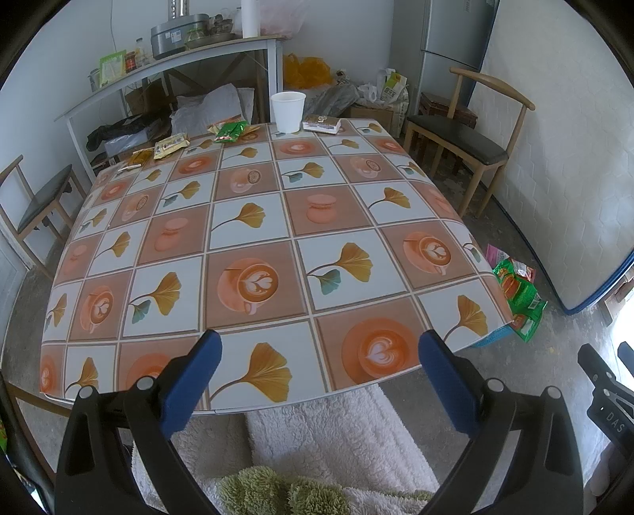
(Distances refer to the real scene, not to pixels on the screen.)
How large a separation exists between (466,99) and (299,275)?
1.932m

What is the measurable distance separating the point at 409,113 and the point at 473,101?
52.1 centimetres

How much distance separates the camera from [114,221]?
0.296 metres

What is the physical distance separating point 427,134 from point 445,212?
0.696 m

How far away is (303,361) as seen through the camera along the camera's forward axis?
0.185m

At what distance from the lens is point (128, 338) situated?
0.599 ft

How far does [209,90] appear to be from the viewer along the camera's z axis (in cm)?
124.4

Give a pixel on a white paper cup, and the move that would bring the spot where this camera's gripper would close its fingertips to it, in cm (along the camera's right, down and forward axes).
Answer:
[287,112], offset (-6.2, -35.8, 30.3)

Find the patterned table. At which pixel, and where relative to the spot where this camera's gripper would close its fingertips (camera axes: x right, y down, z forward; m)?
(253,221), offset (-0.078, -0.090, 0.158)

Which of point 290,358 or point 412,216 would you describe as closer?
point 290,358

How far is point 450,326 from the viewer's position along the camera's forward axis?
20.4cm

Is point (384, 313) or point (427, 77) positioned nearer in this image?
point (384, 313)

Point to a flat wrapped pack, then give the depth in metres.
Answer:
[322,123], 0.461 metres

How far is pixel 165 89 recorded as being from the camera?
4.457 ft

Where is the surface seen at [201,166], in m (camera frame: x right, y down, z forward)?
(-0.212, -0.183, 0.385)

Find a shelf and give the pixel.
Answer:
[166, 67]

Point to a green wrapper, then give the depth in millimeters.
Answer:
[231, 131], 420 millimeters

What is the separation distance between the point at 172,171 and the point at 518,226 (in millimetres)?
1564

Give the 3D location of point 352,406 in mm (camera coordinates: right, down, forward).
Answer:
(45, 178, 273)

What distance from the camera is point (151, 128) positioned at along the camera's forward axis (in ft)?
3.081

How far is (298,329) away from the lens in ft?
0.667
